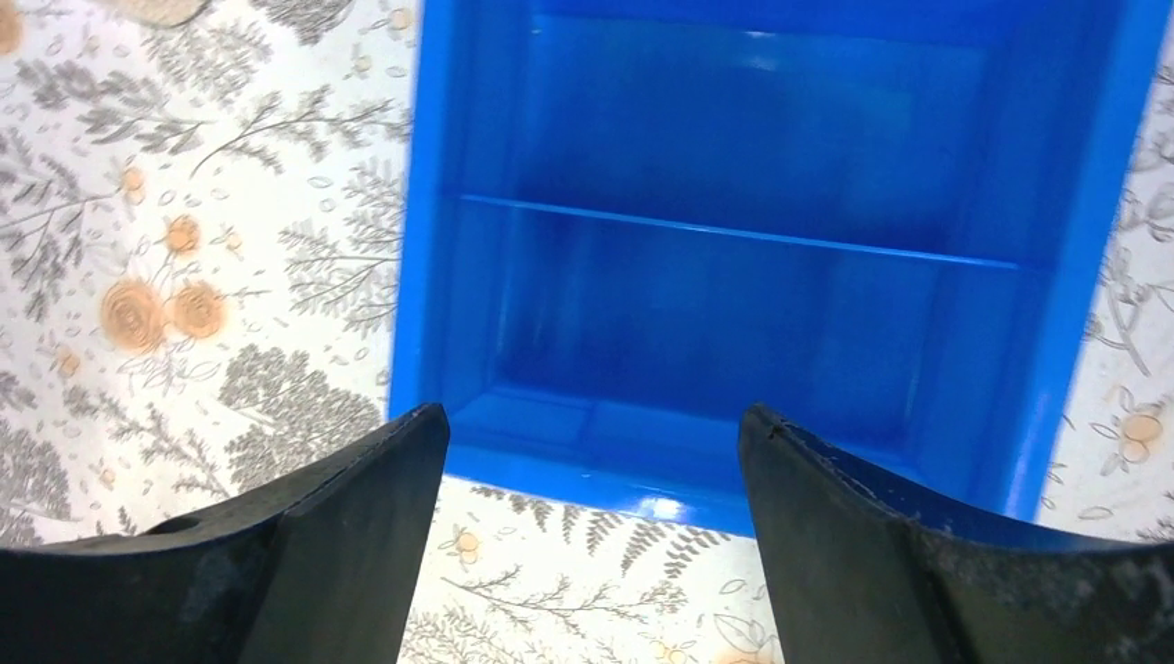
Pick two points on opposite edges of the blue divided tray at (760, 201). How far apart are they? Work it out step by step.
True span ~ 19.6 cm
Edge pixels: (403, 266), (1097, 266)
Span in the image = 1097 - 403 = 694 px
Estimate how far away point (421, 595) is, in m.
0.304
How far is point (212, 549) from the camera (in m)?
0.060
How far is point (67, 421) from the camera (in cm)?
32.9
